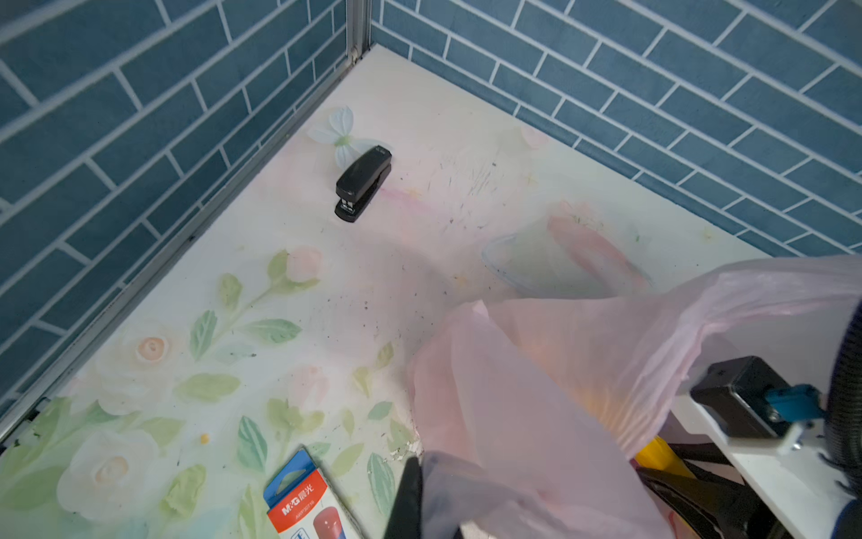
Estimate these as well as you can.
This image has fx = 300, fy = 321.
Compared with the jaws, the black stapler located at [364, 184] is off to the left.
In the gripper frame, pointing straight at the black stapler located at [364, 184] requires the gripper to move up.
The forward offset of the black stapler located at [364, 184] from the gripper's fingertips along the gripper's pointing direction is 320 mm.
